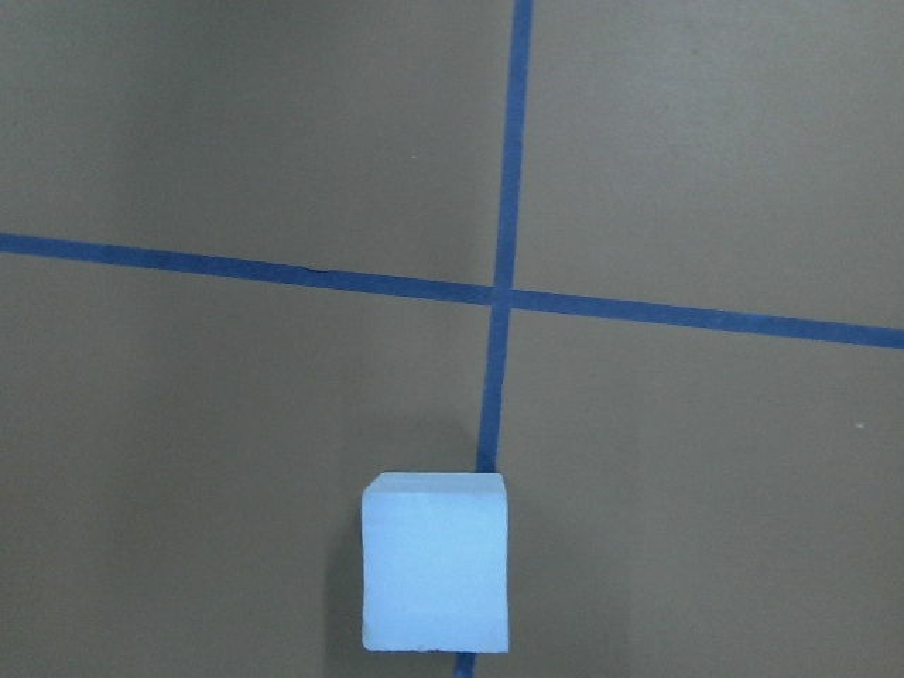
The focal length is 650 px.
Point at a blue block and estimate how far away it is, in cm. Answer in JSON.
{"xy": [434, 528], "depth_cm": 25.8}
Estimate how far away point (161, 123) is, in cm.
33.7
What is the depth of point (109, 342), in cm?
32.9
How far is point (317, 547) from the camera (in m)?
0.318
